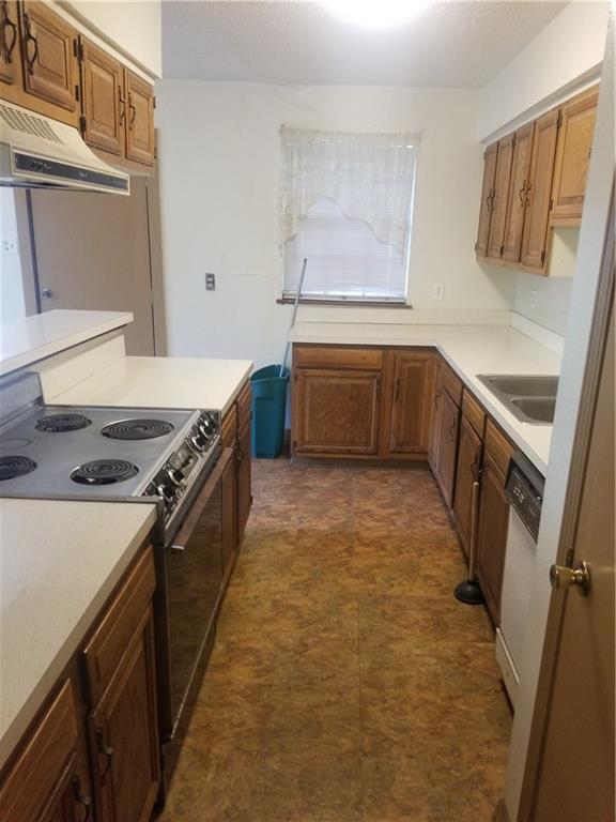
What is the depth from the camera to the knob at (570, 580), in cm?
113.0
